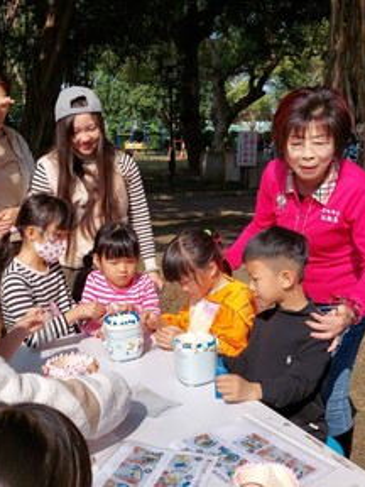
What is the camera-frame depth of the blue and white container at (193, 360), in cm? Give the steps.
Edge pixels: (195, 332), (195, 387)
Real size across the line of sight: about 17.0 cm
Size in pixels = 387 - 332 = 55 px
Focal length: about 650 px
Distance from the camera = focal length * real size / size in pixels = 650 * 17.0 / 55 = 200.9 cm
